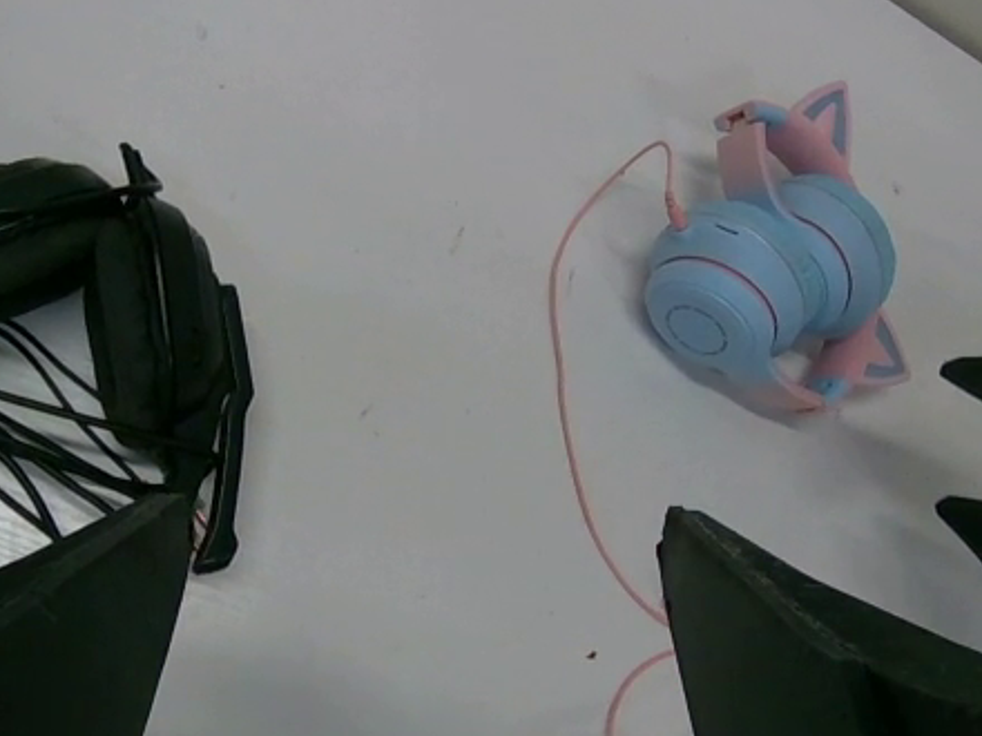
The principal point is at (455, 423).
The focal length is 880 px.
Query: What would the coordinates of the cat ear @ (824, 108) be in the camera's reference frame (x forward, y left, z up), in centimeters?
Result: (47.5, -20.1, 17.2)
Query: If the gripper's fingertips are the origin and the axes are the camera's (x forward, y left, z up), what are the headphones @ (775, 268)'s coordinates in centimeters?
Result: (26.5, -15.8, 9.0)
